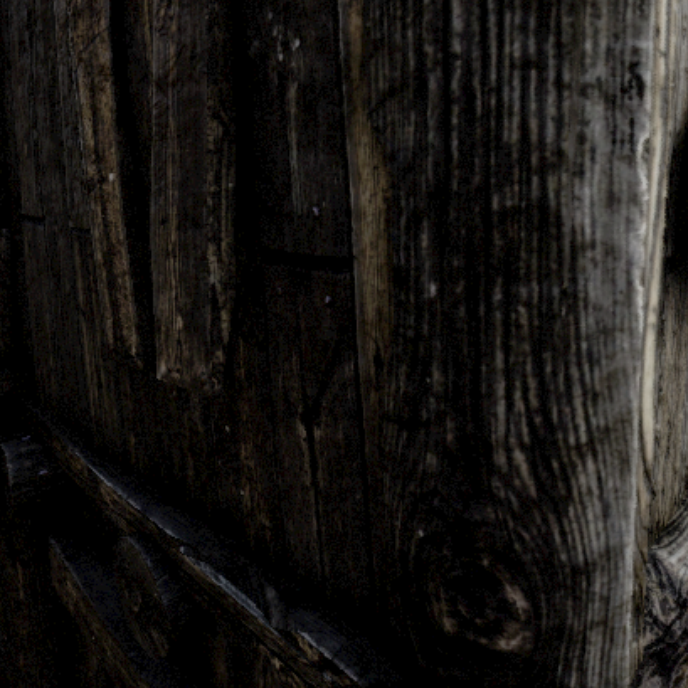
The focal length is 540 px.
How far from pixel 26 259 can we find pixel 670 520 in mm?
2164

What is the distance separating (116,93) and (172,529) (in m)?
1.06

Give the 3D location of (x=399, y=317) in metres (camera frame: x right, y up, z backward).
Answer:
(0.08, 0.04, -0.80)

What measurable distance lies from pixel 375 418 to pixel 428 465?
14 cm

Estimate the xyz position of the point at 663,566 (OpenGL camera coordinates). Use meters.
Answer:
(0.62, -0.43, -1.07)

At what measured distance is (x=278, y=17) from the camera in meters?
0.90

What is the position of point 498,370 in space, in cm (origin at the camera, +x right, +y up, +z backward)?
(20, -4, -71)

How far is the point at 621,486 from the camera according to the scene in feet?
2.45

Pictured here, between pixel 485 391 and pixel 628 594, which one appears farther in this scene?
pixel 628 594

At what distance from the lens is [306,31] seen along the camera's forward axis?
857 millimetres

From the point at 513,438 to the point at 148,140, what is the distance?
3.48 ft

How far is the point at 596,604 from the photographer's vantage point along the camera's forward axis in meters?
0.76

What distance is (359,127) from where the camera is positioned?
0.82m

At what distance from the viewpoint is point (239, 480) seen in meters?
1.22

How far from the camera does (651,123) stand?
2.24ft

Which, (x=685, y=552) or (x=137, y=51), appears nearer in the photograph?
(x=685, y=552)

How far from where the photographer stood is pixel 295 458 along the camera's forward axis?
3.49ft

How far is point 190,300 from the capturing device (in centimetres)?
103

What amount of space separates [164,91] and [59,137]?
798mm

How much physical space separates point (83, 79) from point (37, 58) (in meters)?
0.51

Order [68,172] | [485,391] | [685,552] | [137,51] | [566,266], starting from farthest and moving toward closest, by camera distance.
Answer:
[68,172], [137,51], [685,552], [485,391], [566,266]

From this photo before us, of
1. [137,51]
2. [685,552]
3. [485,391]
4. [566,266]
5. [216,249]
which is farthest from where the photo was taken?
[137,51]

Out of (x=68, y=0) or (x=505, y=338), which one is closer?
(x=505, y=338)
